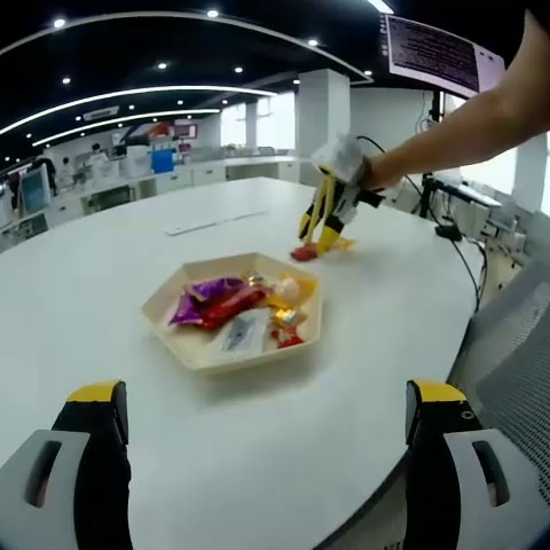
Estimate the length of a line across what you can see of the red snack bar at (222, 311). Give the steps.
Actual span ≈ 8.5 cm
Edge pixels: (199, 326), (261, 287)
Apparent span = sqrt((261 - 199)^2 + (326 - 287)^2) = 73 px
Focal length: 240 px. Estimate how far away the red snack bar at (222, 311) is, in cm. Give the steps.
Depth = focal length * actual span / apparent span = 240 * 8.5 / 73 = 27.9 cm
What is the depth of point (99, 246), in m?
0.505
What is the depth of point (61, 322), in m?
0.262
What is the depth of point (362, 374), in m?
0.213
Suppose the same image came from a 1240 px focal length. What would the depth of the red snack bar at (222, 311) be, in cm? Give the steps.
Depth = focal length * actual span / apparent span = 1240 * 8.5 / 73 = 144.4 cm
